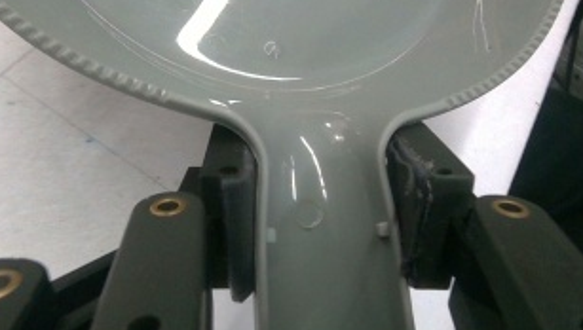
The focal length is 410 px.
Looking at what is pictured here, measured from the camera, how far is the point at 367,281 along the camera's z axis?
0.086m

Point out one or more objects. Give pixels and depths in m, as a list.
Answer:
- glossy dustpan [266,14]: 0.115 m

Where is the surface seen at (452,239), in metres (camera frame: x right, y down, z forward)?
(0.032, 0.015, 0.082)

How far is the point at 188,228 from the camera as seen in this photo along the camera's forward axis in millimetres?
72

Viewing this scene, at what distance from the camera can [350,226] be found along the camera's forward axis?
9.1 cm

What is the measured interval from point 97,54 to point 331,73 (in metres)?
0.059

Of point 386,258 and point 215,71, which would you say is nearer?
point 386,258

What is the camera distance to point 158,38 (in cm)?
10.8

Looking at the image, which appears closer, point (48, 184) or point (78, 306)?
point (78, 306)

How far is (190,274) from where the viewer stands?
6.1 centimetres

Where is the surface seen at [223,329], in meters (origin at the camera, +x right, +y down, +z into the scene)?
(-0.023, 0.055, 0.135)

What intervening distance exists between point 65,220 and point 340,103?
0.331ft

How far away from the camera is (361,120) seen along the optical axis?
4.10 inches

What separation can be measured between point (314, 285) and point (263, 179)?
0.025 meters

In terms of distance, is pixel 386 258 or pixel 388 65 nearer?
pixel 386 258

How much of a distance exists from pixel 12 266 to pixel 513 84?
0.751 ft

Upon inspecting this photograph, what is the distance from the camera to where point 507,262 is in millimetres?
64

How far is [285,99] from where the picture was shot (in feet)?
0.350
